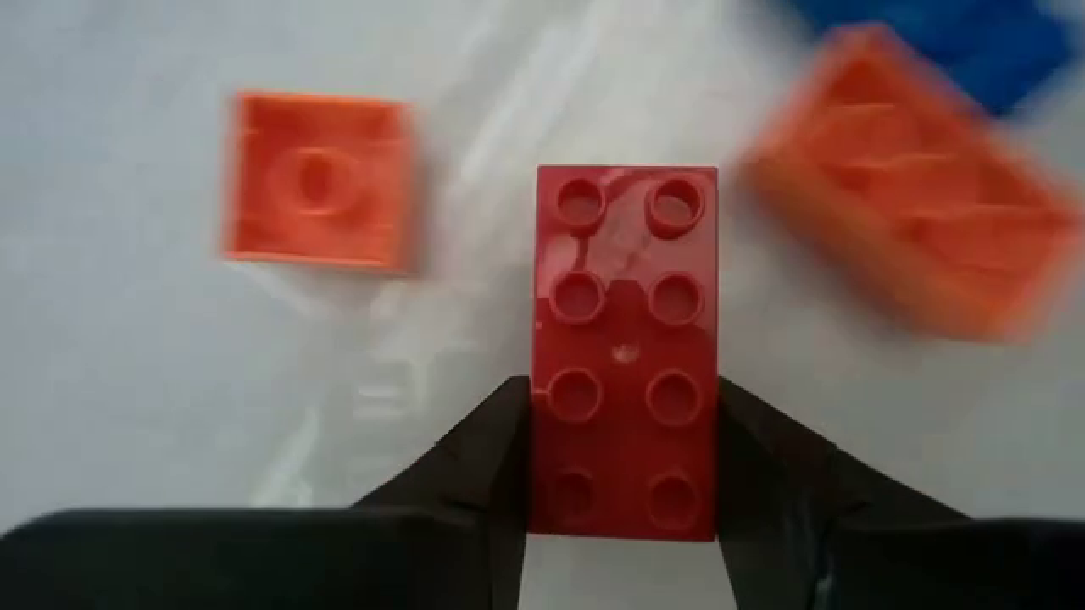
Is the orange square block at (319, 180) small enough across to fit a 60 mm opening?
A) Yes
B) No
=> A
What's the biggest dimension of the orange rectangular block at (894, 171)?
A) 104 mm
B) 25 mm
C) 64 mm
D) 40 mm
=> C
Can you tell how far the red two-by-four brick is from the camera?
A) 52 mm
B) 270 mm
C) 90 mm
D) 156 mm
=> C
